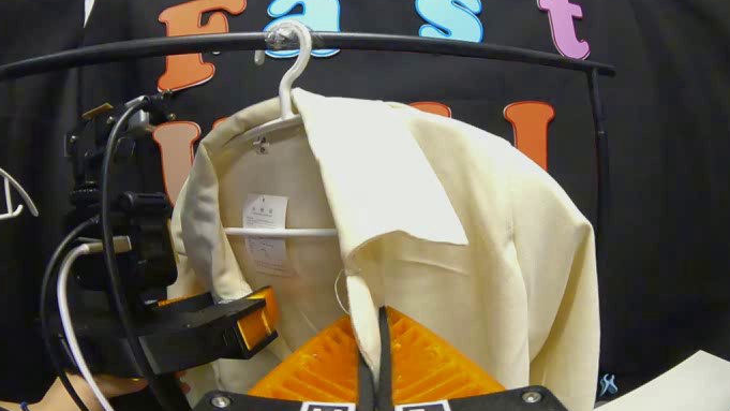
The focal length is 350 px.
Pixel (475, 89) — depth in cm?
83.4 cm
Where in the image can you see the cream jacket?
(475, 245)
